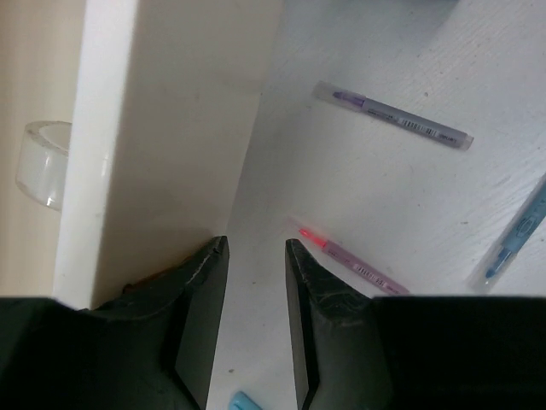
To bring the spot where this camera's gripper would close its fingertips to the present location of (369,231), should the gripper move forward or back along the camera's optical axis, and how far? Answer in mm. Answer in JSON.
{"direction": "forward", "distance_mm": 125}

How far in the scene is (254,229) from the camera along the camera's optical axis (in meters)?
0.31

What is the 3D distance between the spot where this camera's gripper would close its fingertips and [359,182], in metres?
0.15

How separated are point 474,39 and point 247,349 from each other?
0.33 meters

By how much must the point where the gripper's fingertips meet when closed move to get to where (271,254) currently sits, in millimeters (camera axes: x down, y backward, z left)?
(27, -162, -10)

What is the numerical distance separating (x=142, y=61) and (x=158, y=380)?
0.239 ft

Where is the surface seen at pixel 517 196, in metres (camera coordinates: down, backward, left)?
(-0.009, -0.232, -0.176)

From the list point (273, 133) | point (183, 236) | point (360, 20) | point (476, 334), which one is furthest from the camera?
point (273, 133)

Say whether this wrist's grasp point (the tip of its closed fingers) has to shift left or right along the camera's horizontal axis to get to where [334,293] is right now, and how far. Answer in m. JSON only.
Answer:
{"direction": "right", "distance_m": 0.023}

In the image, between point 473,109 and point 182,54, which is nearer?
point 182,54

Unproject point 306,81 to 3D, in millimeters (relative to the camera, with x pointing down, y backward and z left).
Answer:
(-104, -275, -33)

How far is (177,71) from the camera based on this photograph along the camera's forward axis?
9.3 centimetres

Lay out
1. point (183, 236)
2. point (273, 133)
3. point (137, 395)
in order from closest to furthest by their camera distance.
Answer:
point (137, 395) → point (183, 236) → point (273, 133)

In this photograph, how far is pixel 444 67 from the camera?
23.7 centimetres

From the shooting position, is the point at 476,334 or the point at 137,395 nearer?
the point at 476,334

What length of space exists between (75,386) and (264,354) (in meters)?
0.31

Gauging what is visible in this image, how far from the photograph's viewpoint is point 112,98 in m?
0.08

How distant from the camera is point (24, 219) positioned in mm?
186

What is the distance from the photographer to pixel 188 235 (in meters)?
0.12

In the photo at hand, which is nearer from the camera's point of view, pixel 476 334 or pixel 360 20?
pixel 476 334

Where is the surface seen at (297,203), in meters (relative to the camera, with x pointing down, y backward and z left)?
(-0.004, -0.295, -0.027)

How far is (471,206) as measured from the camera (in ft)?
0.80

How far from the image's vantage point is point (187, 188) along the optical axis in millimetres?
115

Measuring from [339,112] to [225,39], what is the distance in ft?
0.59

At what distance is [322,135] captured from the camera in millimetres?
277

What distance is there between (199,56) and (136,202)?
46 mm
